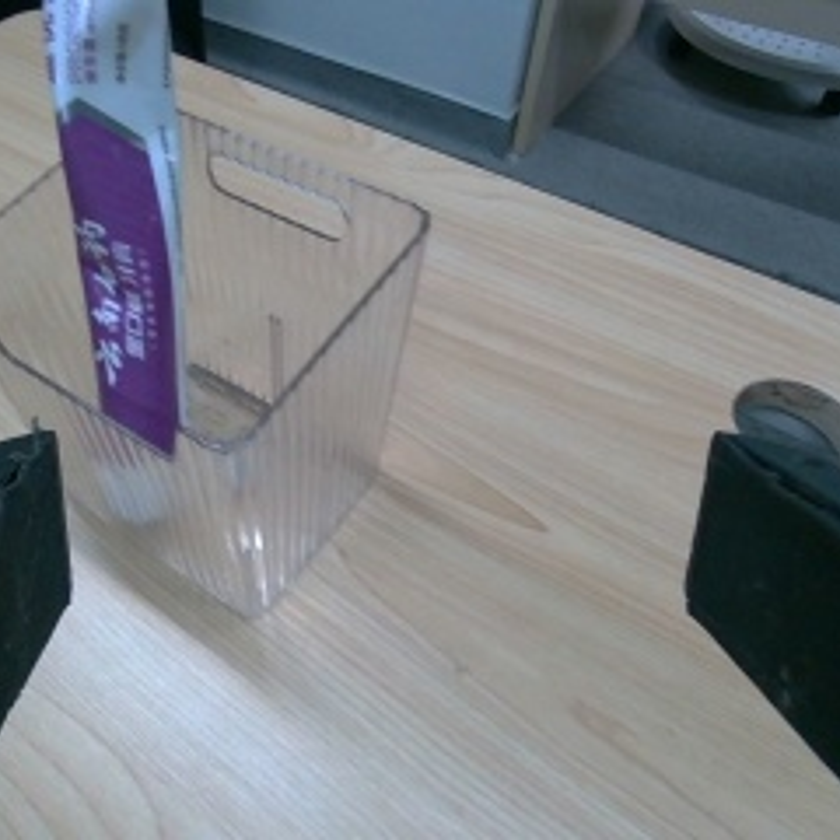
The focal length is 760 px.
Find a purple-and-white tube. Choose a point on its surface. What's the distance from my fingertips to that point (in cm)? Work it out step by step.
Where the fingertips would meet: at (373, 463), depth ≈ 11.2 cm
Purple-and-white tube: at (124, 299), depth ≈ 23.5 cm
Forward = object depth − fingertip depth = 23.5 − 11.2 = 12.3 cm
Right of the fingertips ≈ -6.7 cm
Down from the fingertips ≈ -4.4 cm
Total distance = √(forward² + right² + down²) = √(12.3² + (-6.7)² + (-4.4)²) = 14.7 cm
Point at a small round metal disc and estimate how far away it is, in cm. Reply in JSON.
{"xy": [799, 421], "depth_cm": 30.9}
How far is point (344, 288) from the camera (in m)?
0.24
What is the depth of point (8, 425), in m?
0.31
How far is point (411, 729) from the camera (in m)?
0.24
